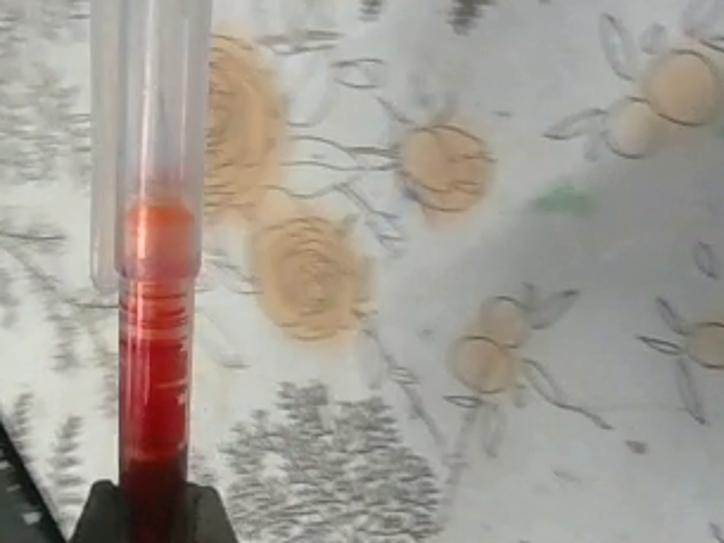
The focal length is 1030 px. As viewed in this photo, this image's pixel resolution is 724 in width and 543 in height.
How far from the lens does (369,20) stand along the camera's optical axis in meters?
0.208

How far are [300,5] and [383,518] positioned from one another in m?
0.109

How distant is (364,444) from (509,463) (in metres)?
0.032

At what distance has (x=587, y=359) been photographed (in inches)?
7.78

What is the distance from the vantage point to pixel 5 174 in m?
0.267

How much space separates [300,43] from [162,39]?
8.9cm

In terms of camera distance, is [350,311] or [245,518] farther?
[245,518]

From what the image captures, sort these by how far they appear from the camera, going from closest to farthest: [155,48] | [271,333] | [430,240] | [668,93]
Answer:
[155,48]
[668,93]
[430,240]
[271,333]

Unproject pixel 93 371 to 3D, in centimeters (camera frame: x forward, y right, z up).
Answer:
(26.2, -7.0, -2.6)

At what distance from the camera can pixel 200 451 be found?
248mm

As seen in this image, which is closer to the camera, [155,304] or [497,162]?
[155,304]

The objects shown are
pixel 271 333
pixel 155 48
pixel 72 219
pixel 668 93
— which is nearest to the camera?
pixel 155 48

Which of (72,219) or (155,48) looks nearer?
(155,48)

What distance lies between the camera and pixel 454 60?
20.1 cm

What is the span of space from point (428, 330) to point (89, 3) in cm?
11.2

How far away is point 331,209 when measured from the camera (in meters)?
0.219

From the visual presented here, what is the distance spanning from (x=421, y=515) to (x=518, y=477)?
0.025 meters

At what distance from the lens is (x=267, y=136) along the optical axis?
0.224 m

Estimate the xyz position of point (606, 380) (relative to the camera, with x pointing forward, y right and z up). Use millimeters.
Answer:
(197, 43, -20)

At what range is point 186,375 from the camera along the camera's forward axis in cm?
13.8

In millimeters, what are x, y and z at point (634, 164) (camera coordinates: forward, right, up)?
(189, 45, 18)

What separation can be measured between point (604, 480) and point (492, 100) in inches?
2.88

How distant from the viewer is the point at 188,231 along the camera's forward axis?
13.2cm
